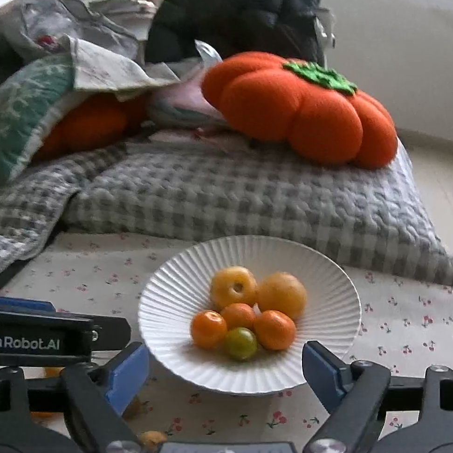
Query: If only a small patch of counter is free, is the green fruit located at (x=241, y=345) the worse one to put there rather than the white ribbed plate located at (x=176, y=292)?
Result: no
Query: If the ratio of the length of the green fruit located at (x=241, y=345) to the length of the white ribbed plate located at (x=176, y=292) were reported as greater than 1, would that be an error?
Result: yes
